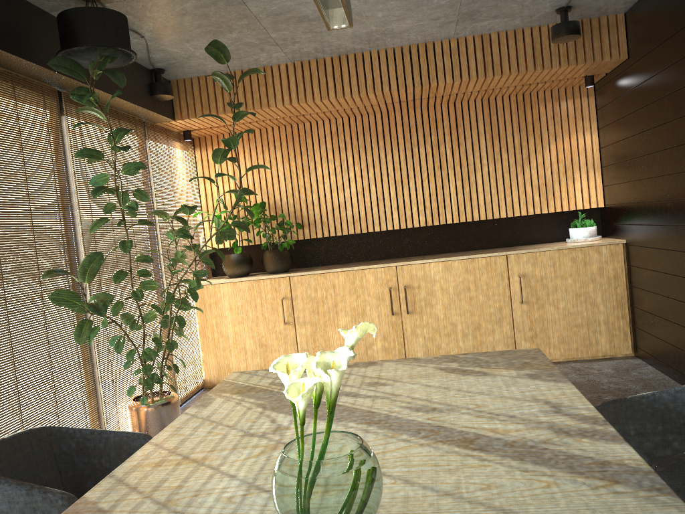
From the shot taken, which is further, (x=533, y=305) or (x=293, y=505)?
(x=533, y=305)

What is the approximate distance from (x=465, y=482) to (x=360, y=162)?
5979 mm

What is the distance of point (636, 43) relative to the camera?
18.1 ft

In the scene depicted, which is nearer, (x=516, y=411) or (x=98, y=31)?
(x=516, y=411)

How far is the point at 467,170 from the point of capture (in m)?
7.12

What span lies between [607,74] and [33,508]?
21.2 ft

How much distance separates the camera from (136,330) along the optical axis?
200 inches

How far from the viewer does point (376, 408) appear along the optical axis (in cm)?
260

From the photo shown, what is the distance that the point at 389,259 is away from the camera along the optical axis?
7.47m

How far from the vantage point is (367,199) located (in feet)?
23.9

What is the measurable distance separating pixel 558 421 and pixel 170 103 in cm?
536

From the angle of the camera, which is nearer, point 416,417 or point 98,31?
point 416,417

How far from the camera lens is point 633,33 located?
557cm

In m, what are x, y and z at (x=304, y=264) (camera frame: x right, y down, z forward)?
(-0.49, 0.09, 7.64)

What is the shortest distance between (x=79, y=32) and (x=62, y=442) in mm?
2554

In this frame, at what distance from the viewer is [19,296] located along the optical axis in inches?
158

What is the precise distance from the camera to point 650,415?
8.44 ft

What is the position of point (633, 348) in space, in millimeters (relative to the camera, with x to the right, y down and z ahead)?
(3163, 994, 6456)

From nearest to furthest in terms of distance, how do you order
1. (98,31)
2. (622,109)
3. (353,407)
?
1. (353,407)
2. (98,31)
3. (622,109)

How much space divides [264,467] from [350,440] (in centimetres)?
55

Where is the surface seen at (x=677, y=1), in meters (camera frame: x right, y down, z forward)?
(2.62, -2.00, 4.64)

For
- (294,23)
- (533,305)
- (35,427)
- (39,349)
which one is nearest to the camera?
(35,427)

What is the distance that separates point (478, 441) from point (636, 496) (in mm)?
590
